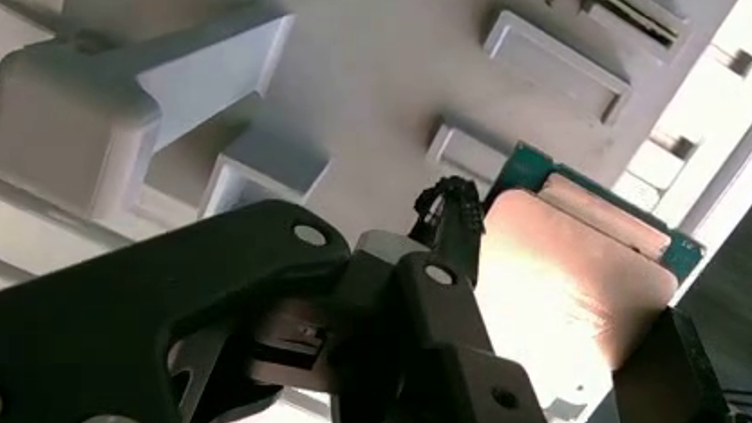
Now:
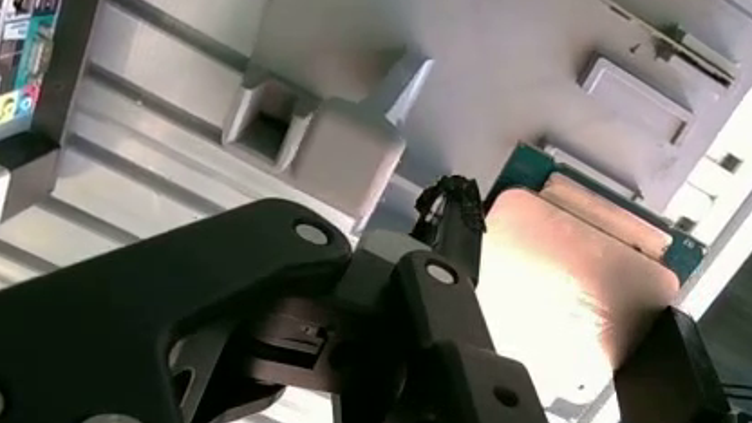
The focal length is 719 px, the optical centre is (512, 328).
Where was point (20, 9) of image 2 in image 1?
out of view
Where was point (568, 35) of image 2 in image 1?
out of view
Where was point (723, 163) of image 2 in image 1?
[674, 148]
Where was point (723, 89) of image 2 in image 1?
[666, 52]
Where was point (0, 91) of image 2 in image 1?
out of view
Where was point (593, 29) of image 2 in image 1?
out of view
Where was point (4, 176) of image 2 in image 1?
out of view
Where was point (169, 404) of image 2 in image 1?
on the gripper
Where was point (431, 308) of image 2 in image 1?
on the gripper
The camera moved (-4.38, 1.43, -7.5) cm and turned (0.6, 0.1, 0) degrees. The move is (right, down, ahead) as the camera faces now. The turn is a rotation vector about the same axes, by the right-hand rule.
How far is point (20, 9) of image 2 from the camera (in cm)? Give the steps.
Same point in image 1: out of view, so can't triangulate
Depth by eye ≈ 29.4 cm
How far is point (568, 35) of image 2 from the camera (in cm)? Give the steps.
Same point in image 1: out of view, so can't triangulate
Depth by eye ≈ 33.7 cm
